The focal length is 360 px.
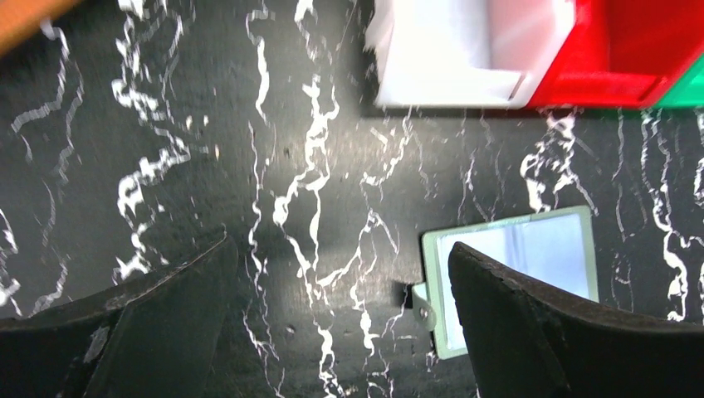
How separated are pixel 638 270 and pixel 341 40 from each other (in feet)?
1.13

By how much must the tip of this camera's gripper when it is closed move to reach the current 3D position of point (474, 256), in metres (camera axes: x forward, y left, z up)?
(-0.028, -0.046, -0.001)

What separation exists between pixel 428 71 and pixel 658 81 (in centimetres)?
19.6

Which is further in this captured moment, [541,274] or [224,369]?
[541,274]

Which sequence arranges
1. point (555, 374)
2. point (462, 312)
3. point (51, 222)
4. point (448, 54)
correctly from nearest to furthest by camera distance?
1. point (555, 374)
2. point (462, 312)
3. point (51, 222)
4. point (448, 54)

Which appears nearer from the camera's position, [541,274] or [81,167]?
[81,167]

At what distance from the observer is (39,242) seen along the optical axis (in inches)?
9.54

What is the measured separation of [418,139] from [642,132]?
0.745 ft

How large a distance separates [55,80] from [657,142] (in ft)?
1.67

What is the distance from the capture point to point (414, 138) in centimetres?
29.3

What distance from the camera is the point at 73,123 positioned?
246 mm

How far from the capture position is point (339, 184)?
0.28 meters

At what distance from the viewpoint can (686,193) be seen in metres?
0.34

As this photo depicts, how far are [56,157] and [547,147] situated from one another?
385 millimetres

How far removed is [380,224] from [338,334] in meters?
0.09

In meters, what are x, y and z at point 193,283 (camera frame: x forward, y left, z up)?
(0.107, 0.046, -0.024)

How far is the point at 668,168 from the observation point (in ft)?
1.12

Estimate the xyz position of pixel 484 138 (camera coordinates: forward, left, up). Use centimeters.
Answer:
(30.4, -11.8, 5.4)

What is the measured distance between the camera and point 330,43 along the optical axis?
10.99 inches

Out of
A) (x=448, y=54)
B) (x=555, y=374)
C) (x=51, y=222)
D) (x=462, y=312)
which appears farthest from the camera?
(x=448, y=54)

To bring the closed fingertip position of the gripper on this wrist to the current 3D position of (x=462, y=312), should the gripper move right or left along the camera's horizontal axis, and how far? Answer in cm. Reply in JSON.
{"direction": "right", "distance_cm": 4.5}

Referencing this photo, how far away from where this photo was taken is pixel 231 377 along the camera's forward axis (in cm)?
26.7

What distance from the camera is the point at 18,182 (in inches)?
9.44

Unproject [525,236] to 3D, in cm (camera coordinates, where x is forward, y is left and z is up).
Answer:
(31.0, -15.6, -3.0)

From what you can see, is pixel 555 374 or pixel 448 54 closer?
pixel 555 374

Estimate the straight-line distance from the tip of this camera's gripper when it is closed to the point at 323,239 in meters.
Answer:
0.13

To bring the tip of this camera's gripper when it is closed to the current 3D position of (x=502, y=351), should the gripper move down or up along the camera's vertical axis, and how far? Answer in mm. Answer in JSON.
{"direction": "down", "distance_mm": 23}
